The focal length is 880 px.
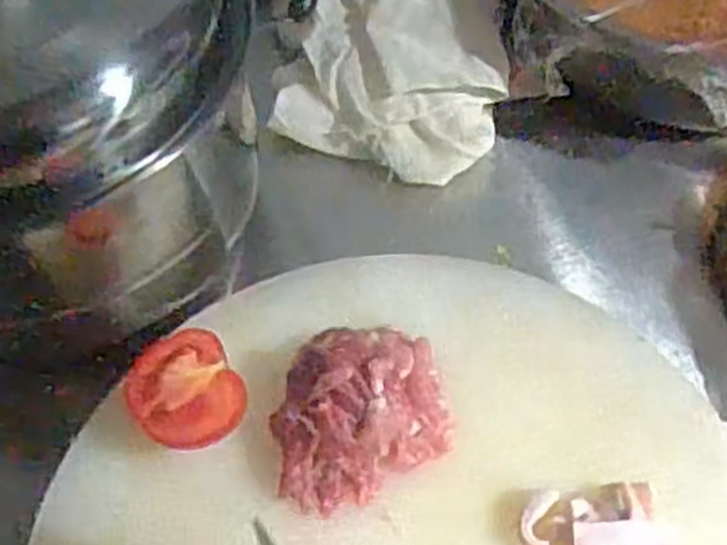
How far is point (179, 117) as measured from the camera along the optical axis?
56.6 cm

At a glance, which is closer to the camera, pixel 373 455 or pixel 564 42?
pixel 373 455

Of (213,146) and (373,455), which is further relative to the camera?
(213,146)

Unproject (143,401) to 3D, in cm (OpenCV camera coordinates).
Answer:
(-12.3, 7.3, 50.5)

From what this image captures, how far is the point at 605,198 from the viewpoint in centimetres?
72.4

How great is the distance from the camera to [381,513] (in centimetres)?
49.9

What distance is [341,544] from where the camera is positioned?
0.490 m

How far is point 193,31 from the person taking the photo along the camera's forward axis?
0.557 metres

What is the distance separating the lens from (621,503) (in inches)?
18.94

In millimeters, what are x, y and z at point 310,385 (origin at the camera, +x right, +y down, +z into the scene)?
(-30, 64, 502)

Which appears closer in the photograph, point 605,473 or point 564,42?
point 605,473

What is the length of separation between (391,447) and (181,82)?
10.23 inches

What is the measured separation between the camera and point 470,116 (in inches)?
27.49

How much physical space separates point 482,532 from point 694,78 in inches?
13.91

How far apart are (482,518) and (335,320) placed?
151 mm

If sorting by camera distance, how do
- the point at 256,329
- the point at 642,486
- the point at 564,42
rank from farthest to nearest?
the point at 564,42, the point at 256,329, the point at 642,486

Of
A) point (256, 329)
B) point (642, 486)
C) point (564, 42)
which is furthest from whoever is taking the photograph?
point (564, 42)

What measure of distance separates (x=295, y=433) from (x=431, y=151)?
10.80 inches

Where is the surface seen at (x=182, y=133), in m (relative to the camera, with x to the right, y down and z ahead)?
(-0.114, -0.088, 0.569)

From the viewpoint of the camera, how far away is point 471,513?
0.498 meters

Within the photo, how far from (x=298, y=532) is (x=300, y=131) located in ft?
1.134

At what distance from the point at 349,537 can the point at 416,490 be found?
1.82 inches

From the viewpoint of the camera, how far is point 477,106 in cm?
70.0
